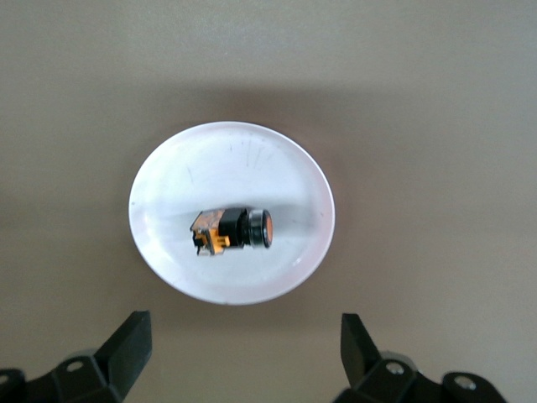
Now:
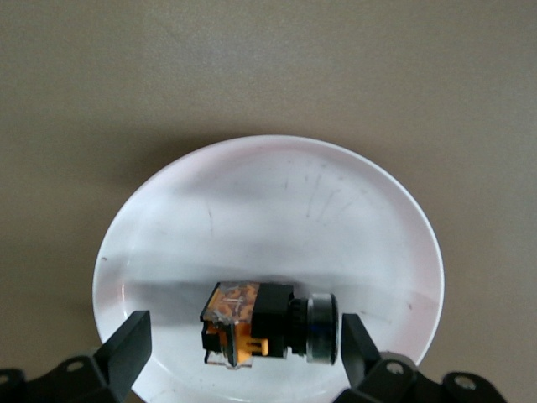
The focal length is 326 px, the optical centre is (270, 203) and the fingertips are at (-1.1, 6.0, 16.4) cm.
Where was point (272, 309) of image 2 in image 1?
[230, 220]
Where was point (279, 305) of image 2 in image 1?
[234, 217]
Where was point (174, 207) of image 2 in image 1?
[167, 170]
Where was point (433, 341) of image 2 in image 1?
[333, 235]
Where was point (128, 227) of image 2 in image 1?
[143, 184]
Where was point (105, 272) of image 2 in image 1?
[134, 211]
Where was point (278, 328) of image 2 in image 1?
[234, 230]
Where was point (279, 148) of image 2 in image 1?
[222, 127]
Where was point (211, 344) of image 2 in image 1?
[199, 243]
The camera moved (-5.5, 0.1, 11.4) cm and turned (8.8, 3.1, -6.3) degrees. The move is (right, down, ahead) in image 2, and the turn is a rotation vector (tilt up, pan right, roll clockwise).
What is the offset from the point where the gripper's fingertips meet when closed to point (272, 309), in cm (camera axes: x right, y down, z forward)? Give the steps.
Same point in image 1: (230, 220)
Lens distortion: small
With the camera's turn undone = (230, 220) rotated by (-8.8, -3.1, 6.3) degrees = (207, 266)
Disparity in x = 207 - 272 = -65 px
Pixels from centre = 207 - 270 = -63 px
Depth = (focal length * move right - pixels from centre * move ahead) / disparity = (326 * (-5.5) - (-63) * 11.4) / (-65) = (-1793 - (-718.2)) / (-65) = -1074.8 / (-65) = 16.5 cm
Right of the camera = (x - centre x) * depth / focal length = (272 - 270) * 16.5 / 326 = 0.1 cm
Down from the camera = (y - centre y) * depth / focal length = (309 - 203) * 16.5 / 326 = 5.4 cm
From the fingertips = (right, down, depth) - fingertips = (0.1, 5.4, 16.5) - (-1.1, 6.0, 16.4) = (1.2, -0.6, 0.1) cm
Between the fingers? yes
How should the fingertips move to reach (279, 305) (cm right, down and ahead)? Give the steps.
Same point in image 1: (234, 217)
Lens distortion: small
With the camera's turn undone = (234, 217) rotated by (-8.8, -3.1, 6.3) degrees = (211, 263)
Disparity in x = 211 - 279 = -68 px
Pixels from centre = 211 - 270 = -59 px
Depth = (focal length * move right - pixels from centre * move ahead) / disparity = (326 * (-5.5) - (-59) * 11.4) / (-68) = (-1793 - (-672.6)) / (-68) = -1120.4 / (-68) = 16.5 cm
Right of the camera = (x - centre x) * depth / focal length = (279 - 270) * 16.5 / 326 = 0.5 cm
Down from the camera = (y - centre y) * depth / focal length = (305 - 203) * 16.5 / 326 = 5.2 cm
From the fingertips = (right, down, depth) - fingertips = (0.5, 5.2, 16.5) - (-1.1, 6.0, 16.4) = (1.6, -0.8, 0.1) cm
Between the fingers? yes
